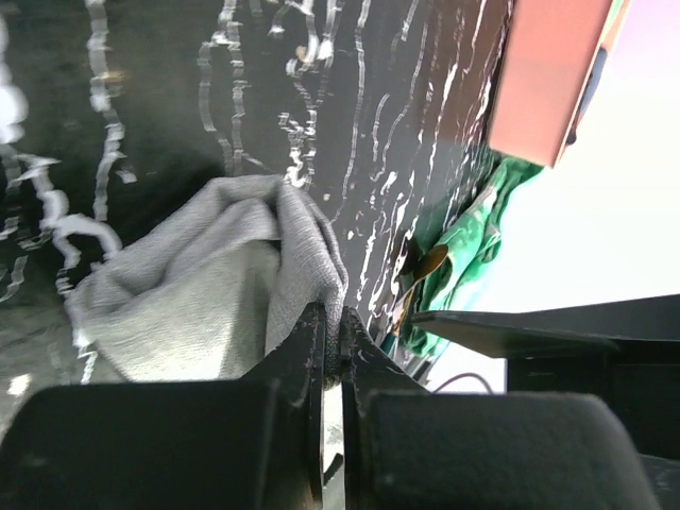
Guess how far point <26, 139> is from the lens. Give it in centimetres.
9.9 cm.

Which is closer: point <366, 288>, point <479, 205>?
Point <366, 288>.

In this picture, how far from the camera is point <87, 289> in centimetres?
12.0 cm.

